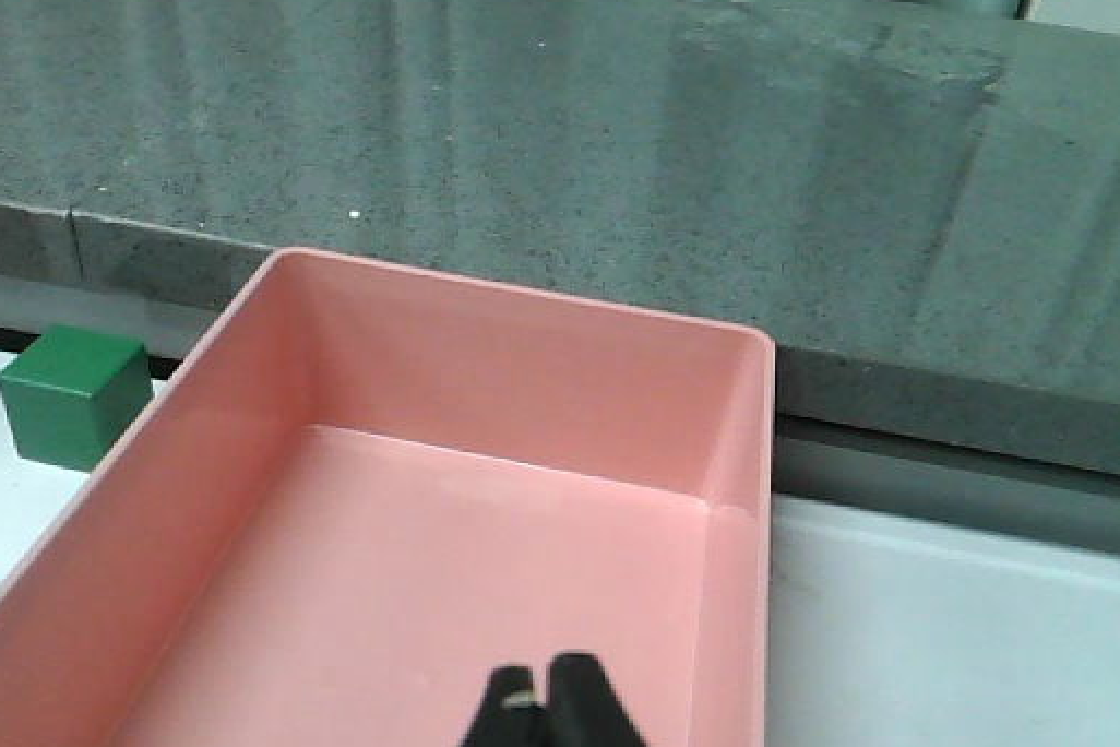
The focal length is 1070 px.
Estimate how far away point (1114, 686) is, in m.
0.489
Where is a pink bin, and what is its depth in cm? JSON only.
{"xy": [402, 483], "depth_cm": 53.5}
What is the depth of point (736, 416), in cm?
50.7
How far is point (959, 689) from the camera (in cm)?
47.8
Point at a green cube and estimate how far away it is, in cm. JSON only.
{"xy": [77, 385], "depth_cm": 50.3}
